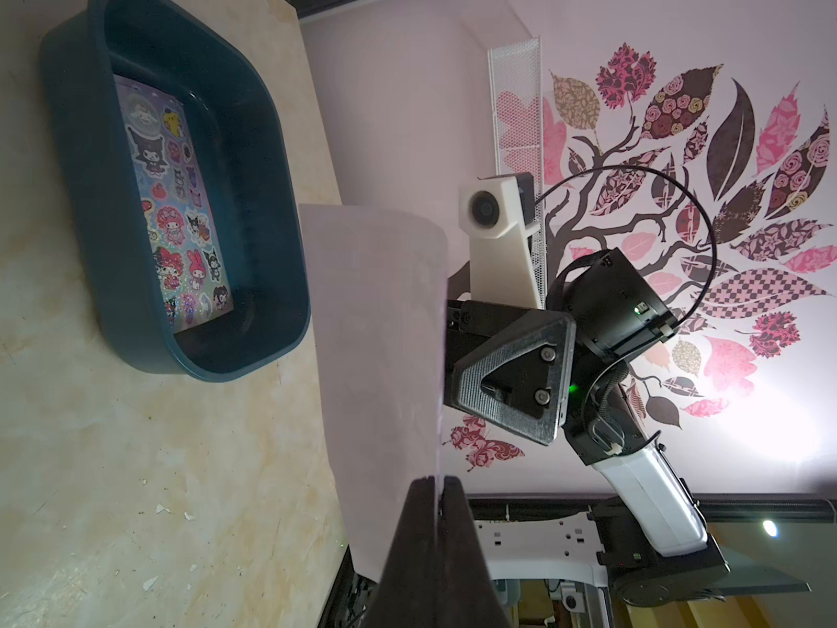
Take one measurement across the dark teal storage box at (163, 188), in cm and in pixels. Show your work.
Actual span ≈ 16.8 cm
Opposite edges: (74, 208), (287, 162)
Span in pixels = √((287 - 74)² + (208 - 162)²) = 218 px
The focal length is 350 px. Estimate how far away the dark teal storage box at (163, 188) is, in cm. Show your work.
Distance = focal length × actual span / span in pixels = 350 × 16.8 / 218 = 27.0 cm
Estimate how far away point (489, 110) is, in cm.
60.5
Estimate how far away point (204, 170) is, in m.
0.32
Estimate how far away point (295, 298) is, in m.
0.36
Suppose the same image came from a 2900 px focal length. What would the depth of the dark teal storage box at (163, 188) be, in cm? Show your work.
Distance = focal length × actual span / span in pixels = 2900 × 16.8 / 218 = 223.5 cm
